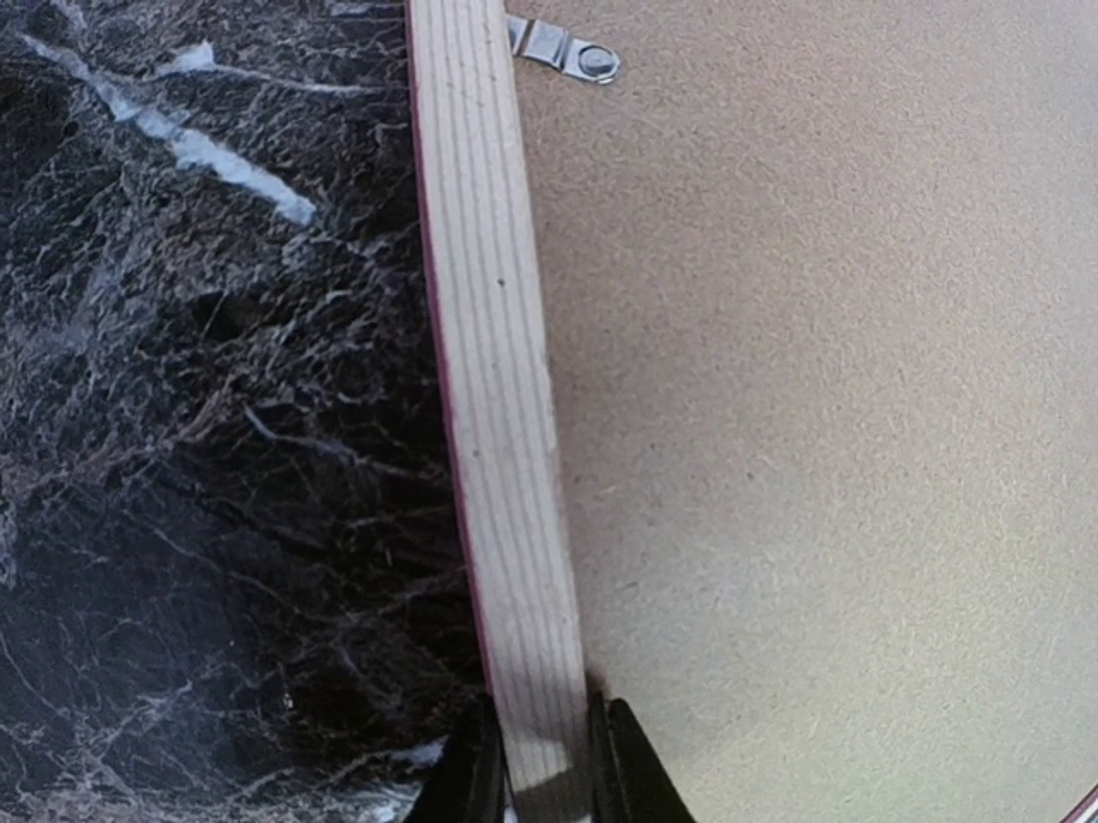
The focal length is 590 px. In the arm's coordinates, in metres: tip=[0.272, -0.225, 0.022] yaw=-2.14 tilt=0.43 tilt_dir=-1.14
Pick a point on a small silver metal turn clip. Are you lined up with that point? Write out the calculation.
Small silver metal turn clip: at (539, 42)
Spot straight below the gripper: (536, 701)
Offset right in the picture ~ 0.002 m
Offset up in the picture ~ 0.120 m
Picture right, in the arm's axes = (cos(yaw), sin(yaw)) = (cos(-2.14), sin(-2.14)) = (-0.539, -0.842)
Picture up, in the arm's axes = (-sin(yaw), cos(yaw)) = (0.842, -0.539)
Move = offset right * picture right + offset up * picture up = 0.002 * (-0.539, -0.842) + 0.120 * (0.842, -0.539) = (0.100, -0.066) m
New position = tip + move = (0.272, -0.225) + (0.100, -0.066) = (0.372, -0.291) m
Distance to move = sqrt(0.100**2 + (-0.066)**2) = 0.120 m
Lined up (within 0.02 m)? 0.120 >= 0.02, so no
